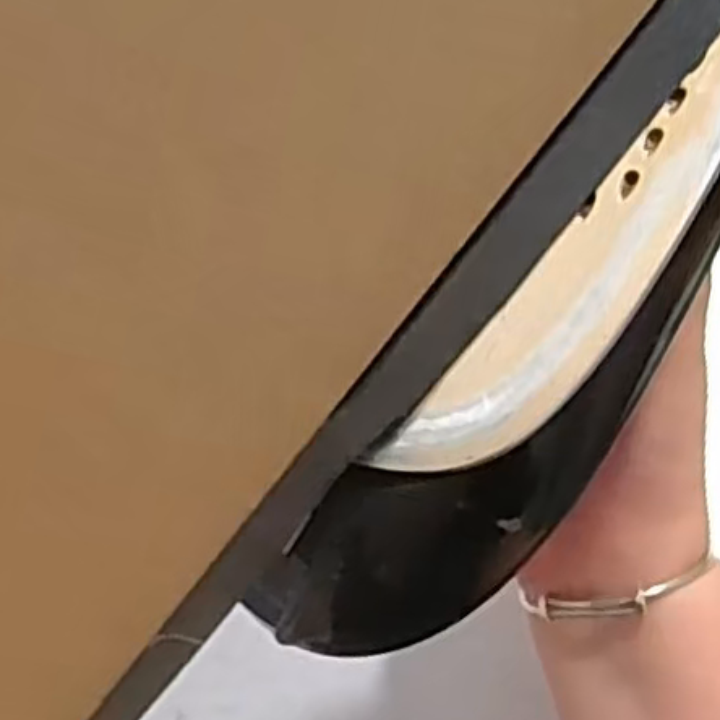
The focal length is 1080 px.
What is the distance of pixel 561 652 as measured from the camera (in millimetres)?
352

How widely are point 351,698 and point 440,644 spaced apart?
0.041 m

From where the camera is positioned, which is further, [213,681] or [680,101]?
[213,681]

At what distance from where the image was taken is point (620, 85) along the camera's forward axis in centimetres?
23.4

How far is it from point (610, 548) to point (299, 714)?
159mm

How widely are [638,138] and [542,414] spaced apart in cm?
6.3

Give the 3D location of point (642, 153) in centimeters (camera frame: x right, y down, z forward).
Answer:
(6.0, -4.4, 22.7)

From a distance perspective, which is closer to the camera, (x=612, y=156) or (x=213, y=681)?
(x=612, y=156)

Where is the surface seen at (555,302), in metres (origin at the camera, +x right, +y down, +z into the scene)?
(0.041, -0.012, 0.223)

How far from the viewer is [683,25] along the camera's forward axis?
0.233 meters

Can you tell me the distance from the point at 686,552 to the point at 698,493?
1.9 cm

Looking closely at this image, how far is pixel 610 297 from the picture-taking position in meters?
0.219

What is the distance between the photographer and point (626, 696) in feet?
1.110

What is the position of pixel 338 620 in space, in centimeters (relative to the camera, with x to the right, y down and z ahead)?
(-0.5, 6.1, 25.2)

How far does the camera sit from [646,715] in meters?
0.336

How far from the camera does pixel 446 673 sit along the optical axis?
0.422m

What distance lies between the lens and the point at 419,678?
16.68 inches

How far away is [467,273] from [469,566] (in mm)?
71

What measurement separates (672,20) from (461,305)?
0.256 ft

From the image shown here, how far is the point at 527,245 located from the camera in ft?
0.752
